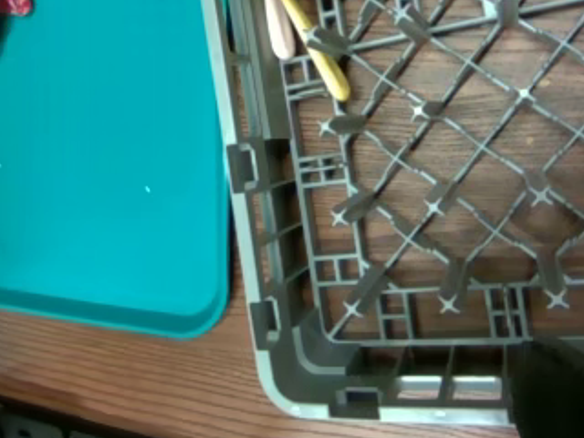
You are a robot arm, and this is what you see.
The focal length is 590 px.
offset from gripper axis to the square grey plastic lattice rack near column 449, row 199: right by 13.8 cm; down by 12.0 cm
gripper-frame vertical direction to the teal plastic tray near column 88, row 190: down
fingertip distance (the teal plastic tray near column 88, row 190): 44.6 cm
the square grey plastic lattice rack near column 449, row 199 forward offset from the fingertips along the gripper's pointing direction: 26.8 cm
